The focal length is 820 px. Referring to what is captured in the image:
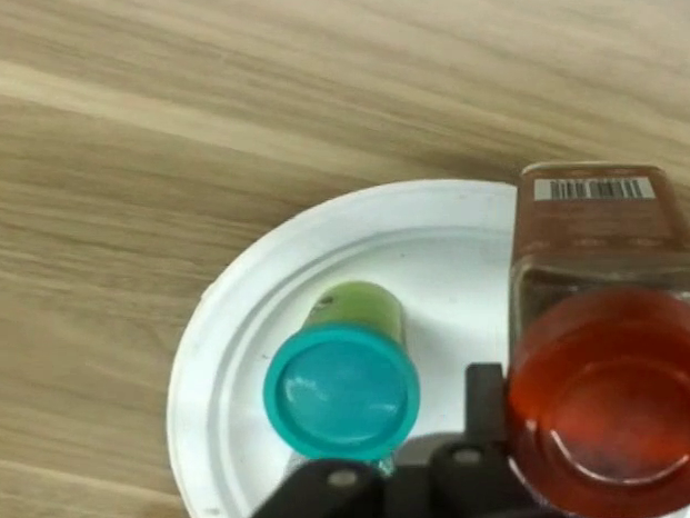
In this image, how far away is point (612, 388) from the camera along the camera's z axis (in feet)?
0.46

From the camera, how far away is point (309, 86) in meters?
0.29

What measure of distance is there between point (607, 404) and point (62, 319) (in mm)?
249

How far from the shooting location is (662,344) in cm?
13.8

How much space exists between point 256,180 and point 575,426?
18.8 cm

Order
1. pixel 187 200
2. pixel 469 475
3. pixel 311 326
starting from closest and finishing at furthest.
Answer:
pixel 469 475, pixel 311 326, pixel 187 200

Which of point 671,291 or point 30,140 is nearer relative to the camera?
point 671,291

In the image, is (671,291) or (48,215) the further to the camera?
(48,215)

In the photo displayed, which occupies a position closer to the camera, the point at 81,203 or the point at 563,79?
the point at 563,79

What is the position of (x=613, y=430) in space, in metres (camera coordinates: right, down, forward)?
(0.048, 0.031, 0.140)

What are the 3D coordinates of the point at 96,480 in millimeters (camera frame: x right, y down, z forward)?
(-104, 94, 359)

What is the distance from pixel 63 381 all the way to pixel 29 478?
52 millimetres

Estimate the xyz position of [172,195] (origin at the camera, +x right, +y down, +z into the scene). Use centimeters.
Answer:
(-6.1, -2.3, 31.2)

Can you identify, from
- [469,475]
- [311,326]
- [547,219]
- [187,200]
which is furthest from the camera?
[187,200]

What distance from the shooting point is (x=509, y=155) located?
0.29 meters

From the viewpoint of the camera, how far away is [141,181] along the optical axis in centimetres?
31.2

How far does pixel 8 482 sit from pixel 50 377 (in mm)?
58

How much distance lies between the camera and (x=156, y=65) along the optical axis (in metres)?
0.30

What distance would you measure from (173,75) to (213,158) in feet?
0.10

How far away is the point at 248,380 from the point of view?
1.069 ft

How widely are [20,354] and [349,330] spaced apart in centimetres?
15.7

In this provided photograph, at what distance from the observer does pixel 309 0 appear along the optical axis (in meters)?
0.28

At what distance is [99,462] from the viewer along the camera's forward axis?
0.36 meters
